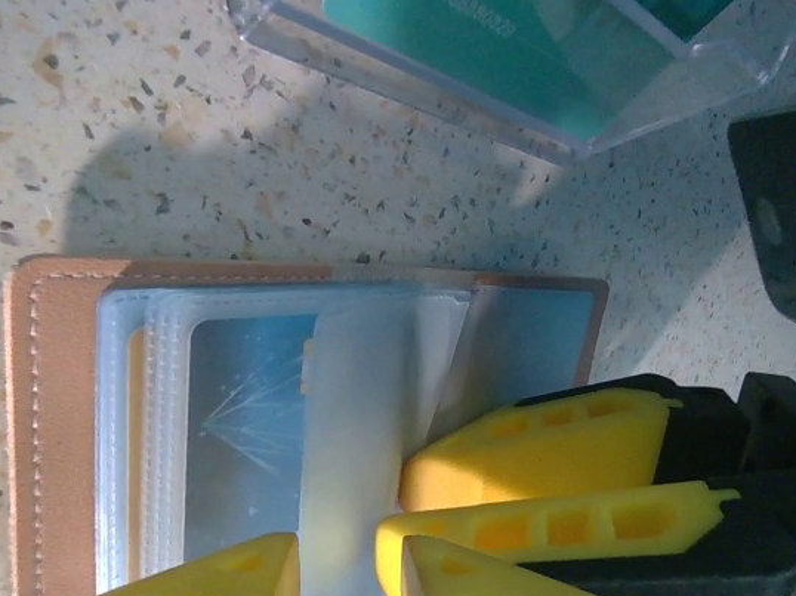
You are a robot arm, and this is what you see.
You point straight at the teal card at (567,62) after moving 4.6 cm to the right and 7.3 cm up.
